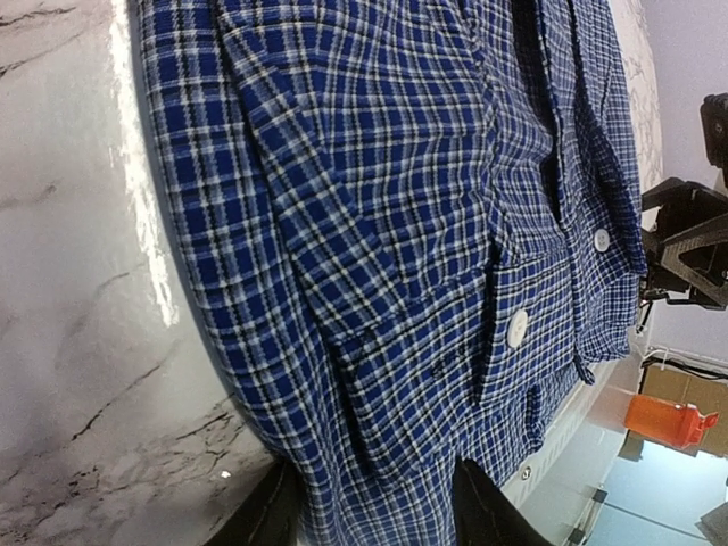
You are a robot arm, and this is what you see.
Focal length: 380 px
- How far does the camera sit from point column 121, row 464?
(A) 0.066 m
(B) 0.043 m
- A
- is point column 349, row 100 further away than 0.03 m from cam
(A) No
(B) Yes
- B
- Say whether point column 406, row 455 is located less than 0.04 m from the camera that shot this.
(A) No
(B) Yes
- A
- Point column 172, row 241 is how far from the camera?
(A) 0.069 m
(B) 0.034 m
(C) 0.017 m
(D) 0.008 m
- A
- How far away from the viewer does point column 273, row 396 sit?
(A) 0.779 m
(B) 0.165 m
(C) 0.358 m
(D) 0.076 m
- D
- What's the straight distance from point column 155, row 505 over to point column 121, row 464? Measure in m.
- 0.015 m
